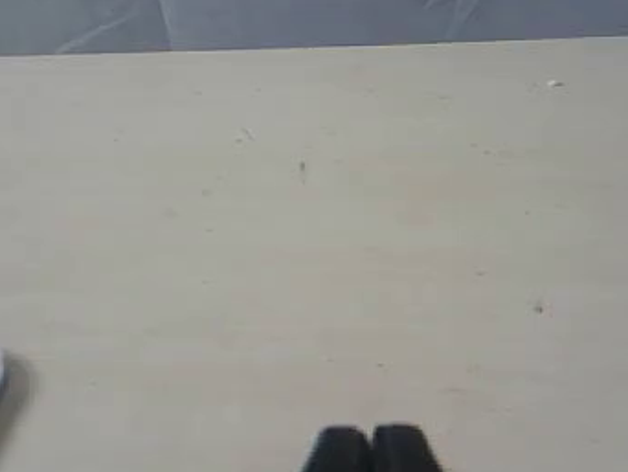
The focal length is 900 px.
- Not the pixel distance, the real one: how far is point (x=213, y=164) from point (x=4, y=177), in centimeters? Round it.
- Roughly 12 centimeters in a straight line.
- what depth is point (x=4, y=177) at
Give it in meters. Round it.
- Depth: 0.56 meters.
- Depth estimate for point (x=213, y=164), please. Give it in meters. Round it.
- Somewhere near 0.55 meters.
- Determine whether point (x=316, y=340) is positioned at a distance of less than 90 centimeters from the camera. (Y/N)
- Y.
